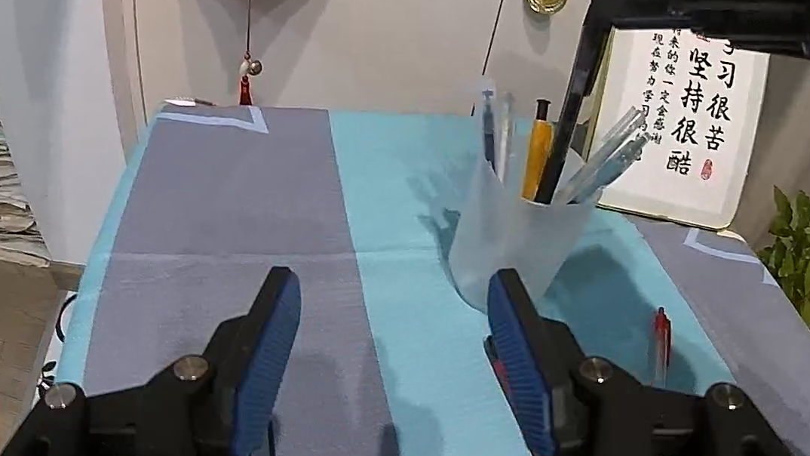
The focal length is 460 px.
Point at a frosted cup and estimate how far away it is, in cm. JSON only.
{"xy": [504, 229], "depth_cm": 24.9}
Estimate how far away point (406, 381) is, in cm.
23.5
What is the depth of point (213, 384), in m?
0.07
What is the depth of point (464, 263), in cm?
28.5
